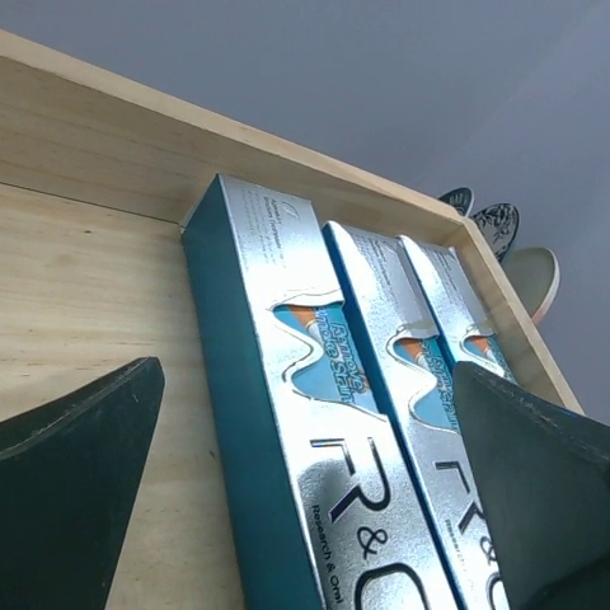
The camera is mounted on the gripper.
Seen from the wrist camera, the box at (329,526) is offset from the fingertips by 0.3 in right.
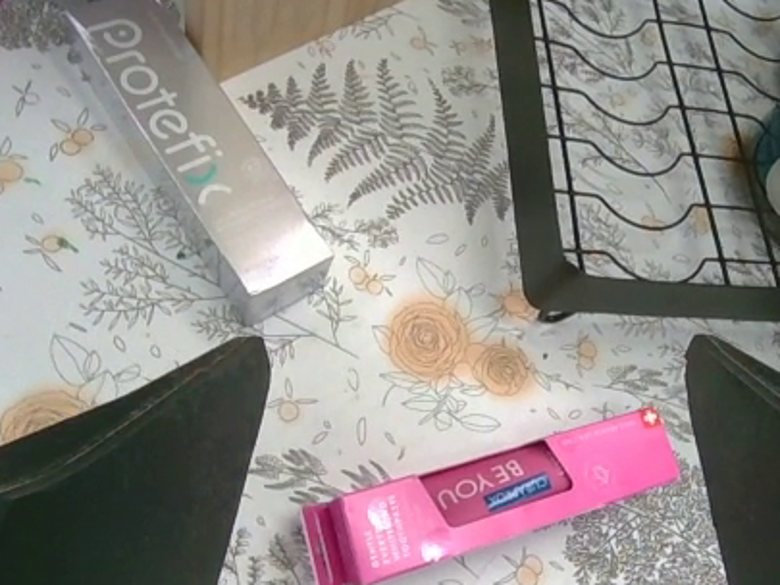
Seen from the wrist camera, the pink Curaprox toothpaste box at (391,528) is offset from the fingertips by 1.4 in left.
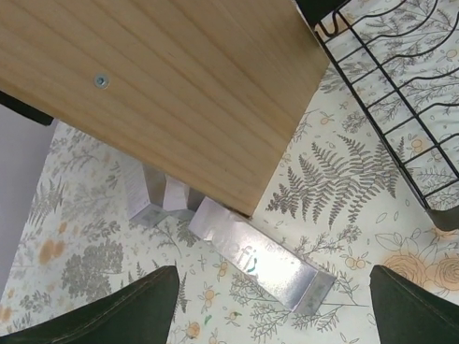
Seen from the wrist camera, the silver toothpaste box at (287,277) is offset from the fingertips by 0.4 in right.
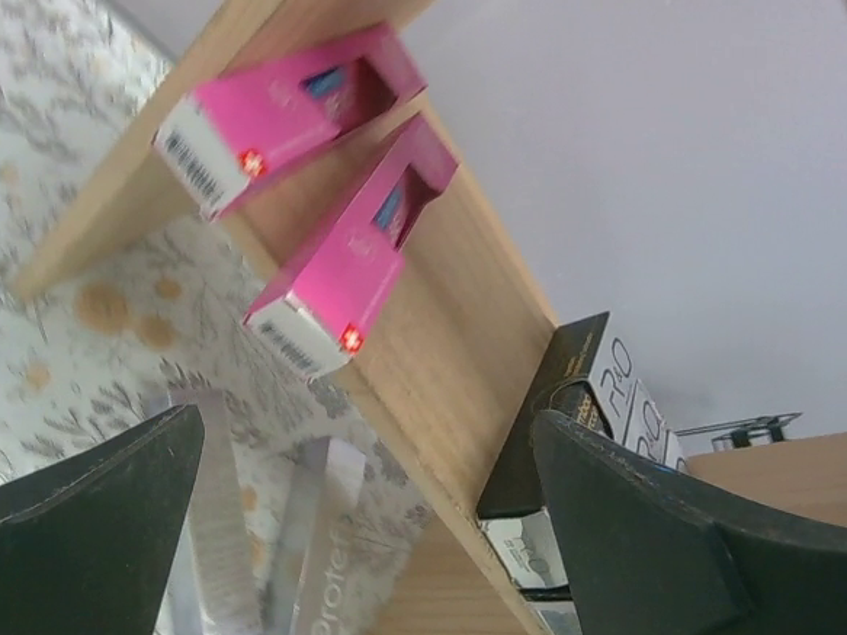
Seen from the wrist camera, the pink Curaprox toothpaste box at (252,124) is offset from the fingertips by 1.7 in left.
